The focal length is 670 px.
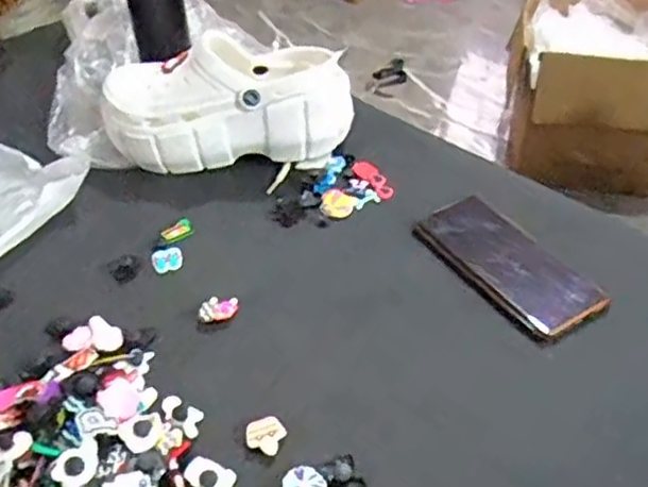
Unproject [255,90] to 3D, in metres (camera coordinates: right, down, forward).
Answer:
(-0.063, -0.141, 0.623)

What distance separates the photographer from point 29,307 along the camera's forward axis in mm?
544

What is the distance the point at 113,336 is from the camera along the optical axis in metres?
0.508

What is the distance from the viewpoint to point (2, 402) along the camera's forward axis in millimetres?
457

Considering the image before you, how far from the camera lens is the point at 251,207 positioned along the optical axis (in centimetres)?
62.1

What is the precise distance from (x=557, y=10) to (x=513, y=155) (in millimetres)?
450

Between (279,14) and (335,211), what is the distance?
2.330m

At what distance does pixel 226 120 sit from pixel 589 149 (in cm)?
154.2

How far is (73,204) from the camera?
24.76 inches

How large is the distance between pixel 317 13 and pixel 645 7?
4.054ft

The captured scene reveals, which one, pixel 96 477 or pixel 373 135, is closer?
pixel 96 477

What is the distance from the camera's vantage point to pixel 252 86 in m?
0.621

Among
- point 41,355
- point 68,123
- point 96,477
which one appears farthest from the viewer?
point 68,123

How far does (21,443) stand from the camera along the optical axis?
0.412 meters

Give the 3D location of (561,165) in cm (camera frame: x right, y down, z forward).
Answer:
(71.7, -23.6, 203.6)

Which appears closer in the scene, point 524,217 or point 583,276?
point 583,276

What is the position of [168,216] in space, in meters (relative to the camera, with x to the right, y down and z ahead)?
(-0.142, -0.025, 0.613)

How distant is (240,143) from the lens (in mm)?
655

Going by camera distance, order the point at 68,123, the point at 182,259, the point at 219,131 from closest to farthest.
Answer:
1. the point at 182,259
2. the point at 219,131
3. the point at 68,123

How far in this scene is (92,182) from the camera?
0.645m

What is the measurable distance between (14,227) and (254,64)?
0.901 feet

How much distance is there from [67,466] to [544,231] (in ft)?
1.344

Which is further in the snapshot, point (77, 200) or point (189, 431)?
point (77, 200)
